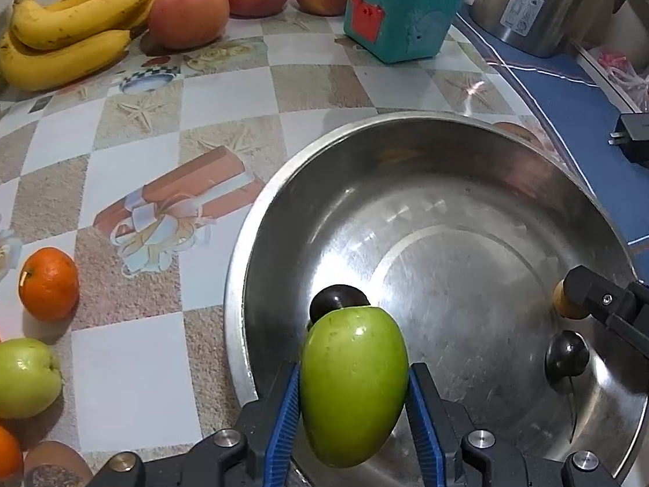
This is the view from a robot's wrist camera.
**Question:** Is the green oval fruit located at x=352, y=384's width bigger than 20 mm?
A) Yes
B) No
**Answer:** A) Yes

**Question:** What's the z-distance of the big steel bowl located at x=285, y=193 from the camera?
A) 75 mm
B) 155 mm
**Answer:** B) 155 mm

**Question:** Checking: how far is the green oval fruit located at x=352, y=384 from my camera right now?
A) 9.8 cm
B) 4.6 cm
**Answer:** A) 9.8 cm

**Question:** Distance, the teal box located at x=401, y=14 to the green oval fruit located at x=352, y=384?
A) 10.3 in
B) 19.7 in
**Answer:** A) 10.3 in

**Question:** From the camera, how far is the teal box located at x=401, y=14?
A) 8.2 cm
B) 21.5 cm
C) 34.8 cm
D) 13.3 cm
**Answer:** B) 21.5 cm

